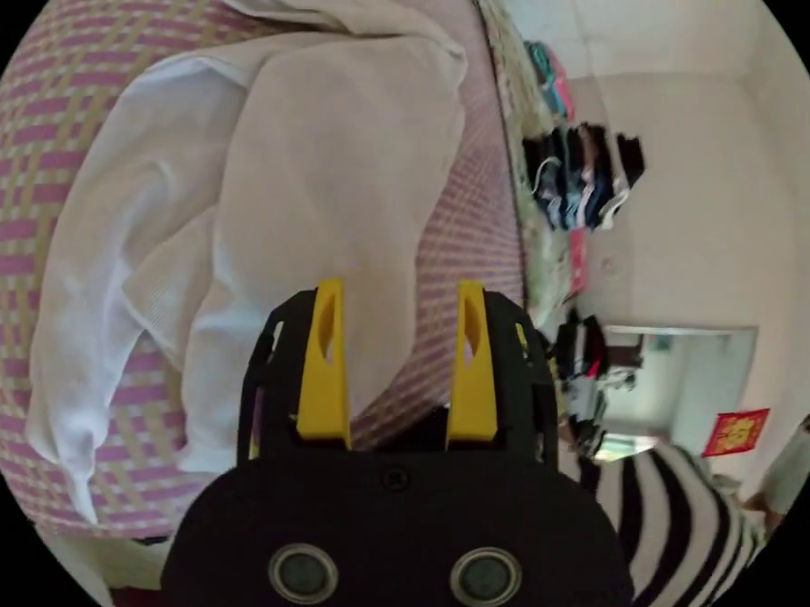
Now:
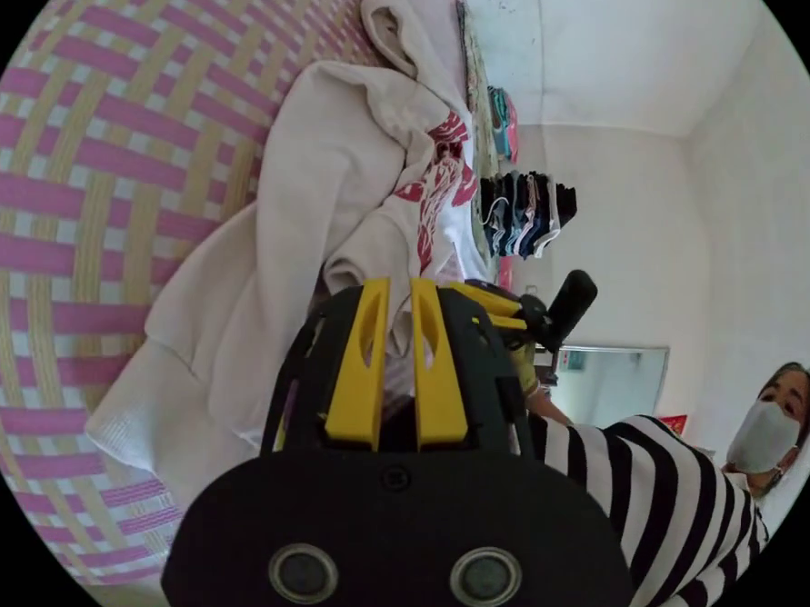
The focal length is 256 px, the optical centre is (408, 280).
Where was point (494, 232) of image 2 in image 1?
[547, 201]
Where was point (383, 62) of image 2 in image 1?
[286, 28]
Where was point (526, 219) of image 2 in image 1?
[584, 182]
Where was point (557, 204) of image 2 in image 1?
[622, 160]
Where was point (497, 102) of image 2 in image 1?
[538, 56]
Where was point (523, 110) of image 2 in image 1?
[568, 62]
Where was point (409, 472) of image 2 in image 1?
on the gripper
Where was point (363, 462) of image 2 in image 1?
on the gripper
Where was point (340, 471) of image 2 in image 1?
on the gripper
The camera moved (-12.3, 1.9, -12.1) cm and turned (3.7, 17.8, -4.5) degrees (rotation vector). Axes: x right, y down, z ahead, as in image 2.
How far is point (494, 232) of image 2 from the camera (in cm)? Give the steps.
In image 1: (547, 201)
Lens distortion: too large to triangulate
Depth ≈ 99.7 cm
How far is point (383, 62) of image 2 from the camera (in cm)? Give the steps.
In image 1: (286, 28)
Lens distortion: too large to triangulate
Depth ≈ 26.2 cm
